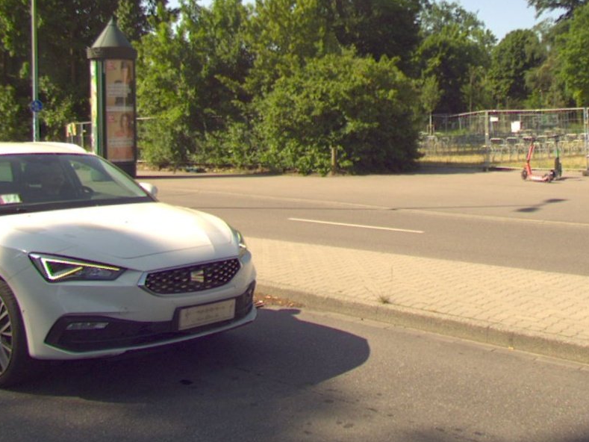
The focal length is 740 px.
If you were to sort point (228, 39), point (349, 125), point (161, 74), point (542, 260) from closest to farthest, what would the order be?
point (542, 260) < point (349, 125) < point (228, 39) < point (161, 74)

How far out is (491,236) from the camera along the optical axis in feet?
38.2

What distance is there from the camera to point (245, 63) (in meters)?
28.4

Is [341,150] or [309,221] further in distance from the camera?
[341,150]

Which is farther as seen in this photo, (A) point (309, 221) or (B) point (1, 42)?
(B) point (1, 42)

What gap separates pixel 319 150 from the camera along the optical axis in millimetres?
24816

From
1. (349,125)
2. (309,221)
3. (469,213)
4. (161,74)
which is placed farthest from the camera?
(161,74)

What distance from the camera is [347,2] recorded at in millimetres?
52300

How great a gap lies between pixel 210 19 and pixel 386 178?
33.3 feet

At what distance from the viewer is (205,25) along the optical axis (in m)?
29.0

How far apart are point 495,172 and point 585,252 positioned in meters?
15.4

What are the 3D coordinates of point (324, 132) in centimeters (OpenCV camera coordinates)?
(102, -290, 2487)

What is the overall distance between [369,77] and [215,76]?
6.53m

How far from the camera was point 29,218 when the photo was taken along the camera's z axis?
4850 millimetres

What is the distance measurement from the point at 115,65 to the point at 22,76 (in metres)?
18.7

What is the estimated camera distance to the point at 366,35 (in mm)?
50374

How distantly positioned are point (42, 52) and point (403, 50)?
25032mm

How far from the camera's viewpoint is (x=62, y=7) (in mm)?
41817

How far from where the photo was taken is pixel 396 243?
34.9 feet

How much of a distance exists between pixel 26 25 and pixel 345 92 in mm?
23023

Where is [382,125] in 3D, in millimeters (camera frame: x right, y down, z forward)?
(2959, -3123, 24753)

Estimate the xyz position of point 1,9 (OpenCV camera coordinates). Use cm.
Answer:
(-1544, -1082, 3846)

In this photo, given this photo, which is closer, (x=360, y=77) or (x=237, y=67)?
(x=360, y=77)
